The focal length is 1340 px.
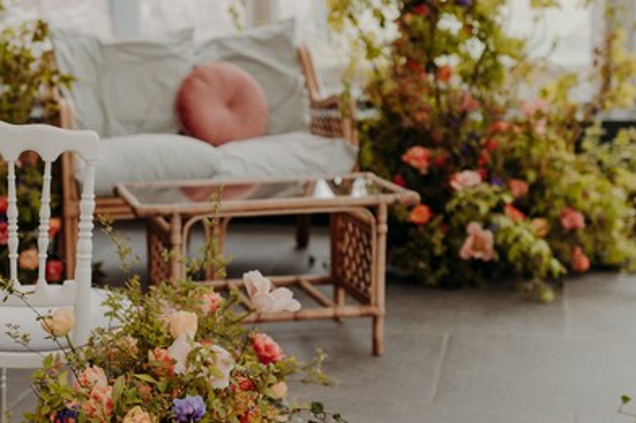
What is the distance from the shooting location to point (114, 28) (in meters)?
6.59

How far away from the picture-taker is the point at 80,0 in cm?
651

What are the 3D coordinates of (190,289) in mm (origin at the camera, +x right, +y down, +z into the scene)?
(-216, 132, 2272)

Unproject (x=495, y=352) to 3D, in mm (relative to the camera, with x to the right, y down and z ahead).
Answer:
(537, 430, 4139)

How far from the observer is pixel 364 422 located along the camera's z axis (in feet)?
11.4

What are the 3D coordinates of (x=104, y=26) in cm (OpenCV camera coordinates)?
(-105, -91, 657)

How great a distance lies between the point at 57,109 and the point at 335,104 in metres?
1.21

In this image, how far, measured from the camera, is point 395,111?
5137mm

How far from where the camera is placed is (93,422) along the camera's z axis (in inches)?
74.5

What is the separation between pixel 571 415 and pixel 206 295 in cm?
157

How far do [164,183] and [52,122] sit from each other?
1.85 feet

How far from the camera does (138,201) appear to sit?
156 inches

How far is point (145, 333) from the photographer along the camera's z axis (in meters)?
2.12

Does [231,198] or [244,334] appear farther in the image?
[231,198]

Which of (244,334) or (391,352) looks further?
(391,352)

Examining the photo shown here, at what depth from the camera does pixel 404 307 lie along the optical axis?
468 cm

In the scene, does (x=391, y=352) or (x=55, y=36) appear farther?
(x=55, y=36)

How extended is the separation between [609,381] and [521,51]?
175 cm

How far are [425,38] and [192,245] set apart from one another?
1.36 meters

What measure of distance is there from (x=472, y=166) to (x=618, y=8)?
119cm

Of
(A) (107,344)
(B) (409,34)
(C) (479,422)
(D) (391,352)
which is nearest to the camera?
(A) (107,344)

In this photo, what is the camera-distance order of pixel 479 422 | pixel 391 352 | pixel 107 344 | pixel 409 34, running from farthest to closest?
pixel 409 34 > pixel 391 352 > pixel 479 422 > pixel 107 344

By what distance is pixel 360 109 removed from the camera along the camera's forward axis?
579 centimetres
